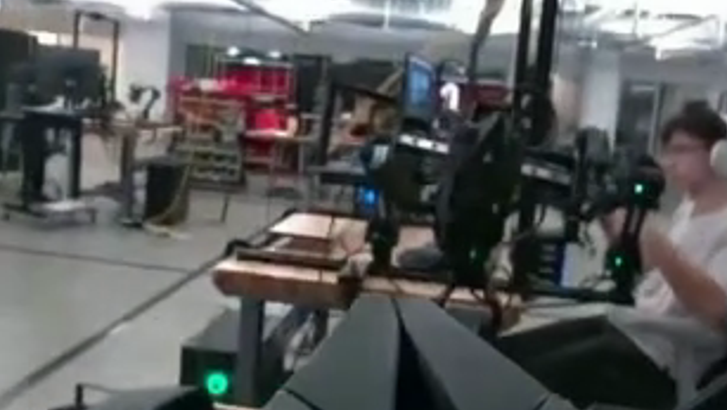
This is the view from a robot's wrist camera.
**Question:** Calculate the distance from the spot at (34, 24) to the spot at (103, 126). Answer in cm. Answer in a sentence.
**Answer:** The estimated distance from the spot at (103, 126) to the spot at (34, 24) is 96.3cm.

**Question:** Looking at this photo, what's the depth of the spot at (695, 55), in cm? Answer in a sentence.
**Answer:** Relative to the camera, the spot at (695, 55) sits at a depth of 497.6cm.

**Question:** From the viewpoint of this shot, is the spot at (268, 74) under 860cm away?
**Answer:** Yes

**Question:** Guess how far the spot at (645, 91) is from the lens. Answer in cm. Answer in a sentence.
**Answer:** The spot at (645, 91) appears at a camera distance of 509.4cm.

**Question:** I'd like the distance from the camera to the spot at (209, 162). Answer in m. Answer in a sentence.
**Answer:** From where the picture was taken, the spot at (209, 162) is about 5.987m away.

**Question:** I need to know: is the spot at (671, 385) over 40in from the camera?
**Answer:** Yes

